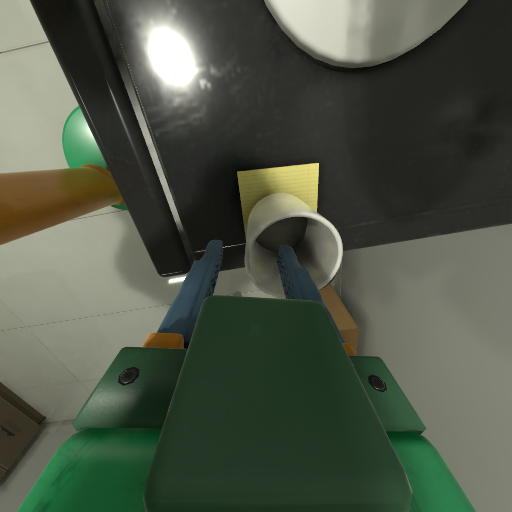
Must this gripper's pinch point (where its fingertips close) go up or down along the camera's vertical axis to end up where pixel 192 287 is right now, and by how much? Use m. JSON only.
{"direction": "down", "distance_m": 0.020}

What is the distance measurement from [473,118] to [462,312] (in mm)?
391

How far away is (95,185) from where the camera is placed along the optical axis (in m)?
0.60

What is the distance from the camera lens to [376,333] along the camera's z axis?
794 mm

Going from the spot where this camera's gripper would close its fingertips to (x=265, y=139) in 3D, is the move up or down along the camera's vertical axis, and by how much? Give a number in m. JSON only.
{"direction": "up", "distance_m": 0.120}

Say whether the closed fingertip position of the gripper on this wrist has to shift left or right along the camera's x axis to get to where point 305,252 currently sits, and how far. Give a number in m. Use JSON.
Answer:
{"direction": "right", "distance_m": 0.060}

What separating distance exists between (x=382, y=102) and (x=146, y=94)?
0.23 meters

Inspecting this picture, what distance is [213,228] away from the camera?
0.835 feet

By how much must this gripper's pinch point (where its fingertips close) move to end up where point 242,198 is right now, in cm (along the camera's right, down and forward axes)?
(-1.1, -6.3, 6.2)

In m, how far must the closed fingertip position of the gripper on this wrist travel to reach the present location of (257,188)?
0.09

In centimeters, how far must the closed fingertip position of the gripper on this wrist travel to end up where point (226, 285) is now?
105.1

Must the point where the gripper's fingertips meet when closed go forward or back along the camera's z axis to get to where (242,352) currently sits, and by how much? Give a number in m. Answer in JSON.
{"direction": "back", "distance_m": 0.133}

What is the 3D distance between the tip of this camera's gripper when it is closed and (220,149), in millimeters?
125

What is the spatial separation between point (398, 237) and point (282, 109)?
21.7 centimetres

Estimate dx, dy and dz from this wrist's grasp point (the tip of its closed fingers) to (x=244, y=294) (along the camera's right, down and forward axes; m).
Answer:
(-0.067, 0.242, 1.056)

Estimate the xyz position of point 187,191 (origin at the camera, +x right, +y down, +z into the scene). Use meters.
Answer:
(-0.081, -0.076, 0.233)

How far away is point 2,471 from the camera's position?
1449 mm

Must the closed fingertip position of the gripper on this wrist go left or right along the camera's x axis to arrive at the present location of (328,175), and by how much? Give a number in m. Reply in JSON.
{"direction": "right", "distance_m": 0.089}

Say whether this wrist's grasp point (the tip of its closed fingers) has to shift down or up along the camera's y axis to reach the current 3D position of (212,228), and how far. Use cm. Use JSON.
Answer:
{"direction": "up", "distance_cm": 3.1}

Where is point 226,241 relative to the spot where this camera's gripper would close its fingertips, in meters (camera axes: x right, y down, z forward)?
(-0.035, -0.015, 0.095)
